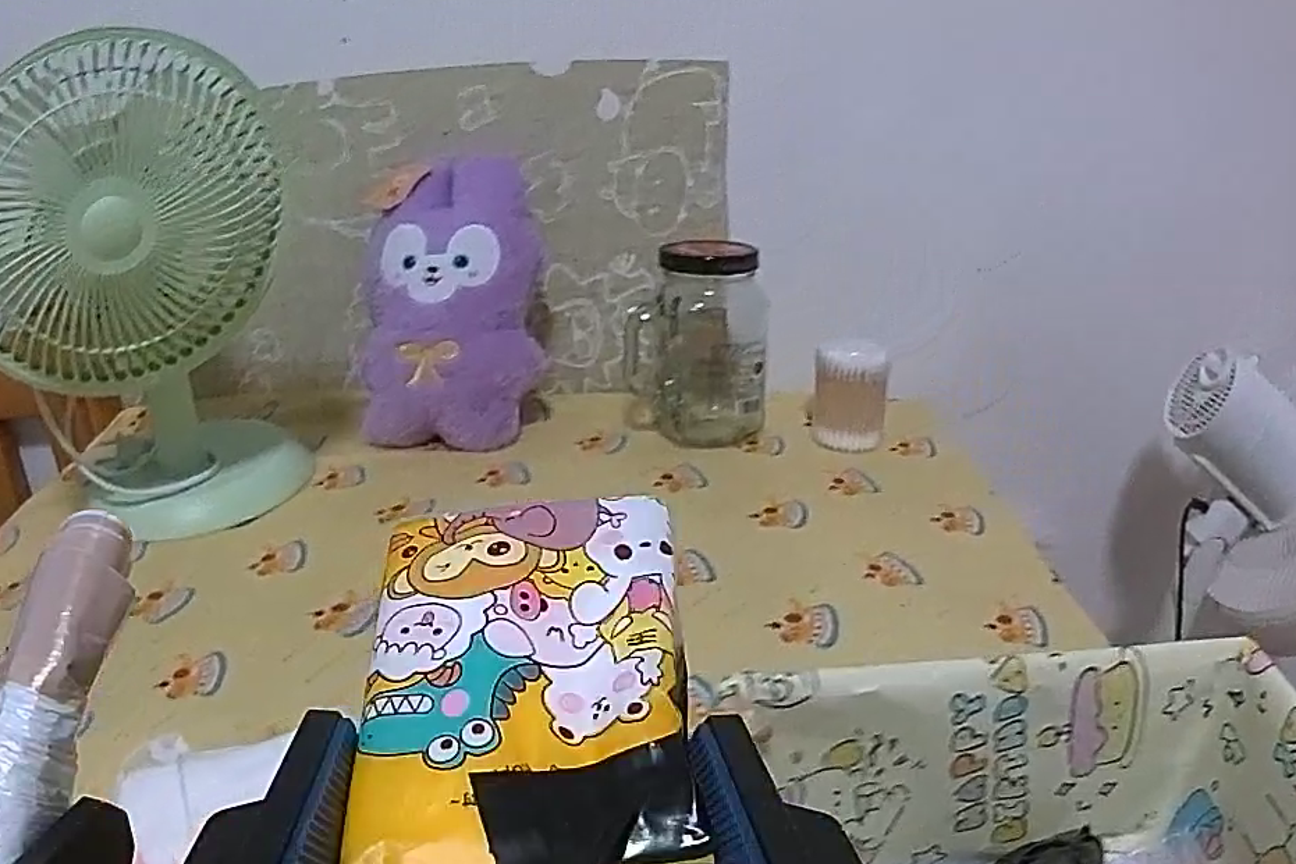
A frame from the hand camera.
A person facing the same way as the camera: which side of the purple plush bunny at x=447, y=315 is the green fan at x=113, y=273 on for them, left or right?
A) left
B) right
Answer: A)
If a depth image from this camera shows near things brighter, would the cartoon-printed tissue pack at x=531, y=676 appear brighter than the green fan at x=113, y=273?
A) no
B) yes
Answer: B)
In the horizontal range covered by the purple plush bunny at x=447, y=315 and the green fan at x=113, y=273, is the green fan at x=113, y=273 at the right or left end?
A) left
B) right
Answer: A)
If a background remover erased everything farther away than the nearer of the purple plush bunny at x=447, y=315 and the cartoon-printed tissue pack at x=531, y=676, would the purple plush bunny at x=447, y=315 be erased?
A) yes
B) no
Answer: A)
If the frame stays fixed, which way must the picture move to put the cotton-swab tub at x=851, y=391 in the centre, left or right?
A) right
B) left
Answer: B)
